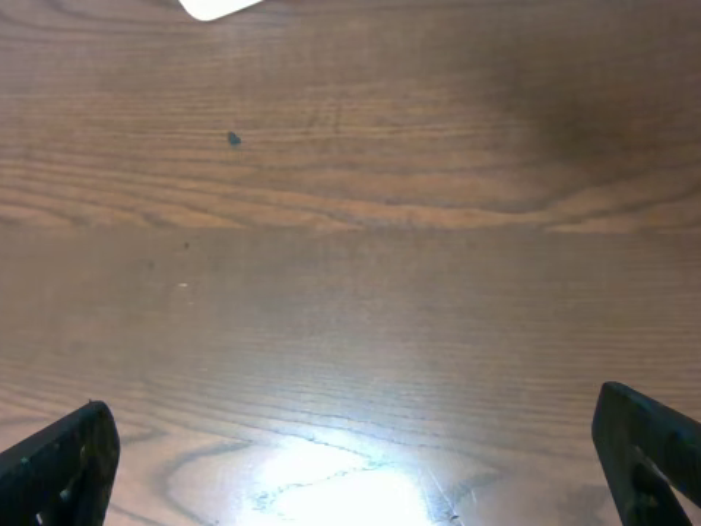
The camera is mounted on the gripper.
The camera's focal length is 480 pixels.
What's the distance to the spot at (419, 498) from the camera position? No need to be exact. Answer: approx. 36 cm
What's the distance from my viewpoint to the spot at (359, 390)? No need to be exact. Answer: approx. 38 cm
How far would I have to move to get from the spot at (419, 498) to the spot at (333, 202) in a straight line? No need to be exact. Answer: approx. 24 cm
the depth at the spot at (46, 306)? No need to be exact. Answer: approx. 45 cm
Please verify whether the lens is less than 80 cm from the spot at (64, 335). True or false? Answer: true
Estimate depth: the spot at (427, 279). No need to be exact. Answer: approx. 38 cm
